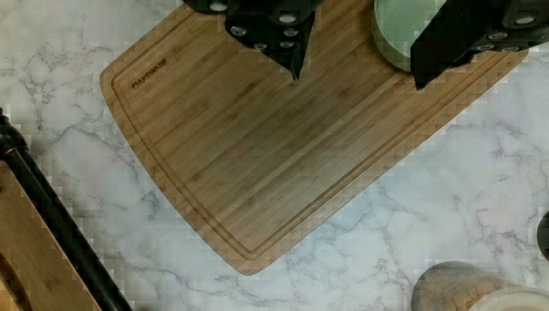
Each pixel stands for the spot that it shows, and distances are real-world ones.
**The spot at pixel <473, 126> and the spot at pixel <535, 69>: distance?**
About 9 centimeters.

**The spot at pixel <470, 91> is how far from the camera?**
About 44 centimeters.

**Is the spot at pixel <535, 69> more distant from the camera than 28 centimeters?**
Yes.

